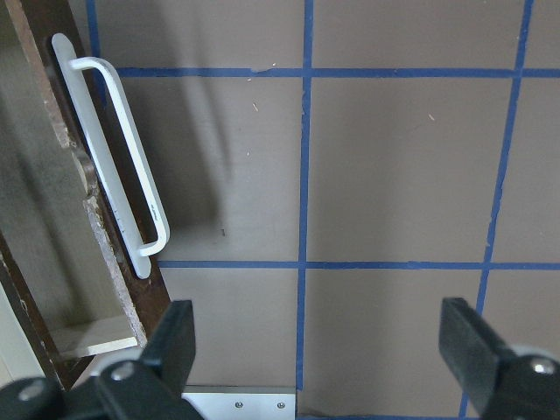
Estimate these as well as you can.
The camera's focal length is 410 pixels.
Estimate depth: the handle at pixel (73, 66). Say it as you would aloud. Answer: Twelve inches.
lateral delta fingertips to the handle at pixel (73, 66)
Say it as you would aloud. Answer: Left: seven inches.
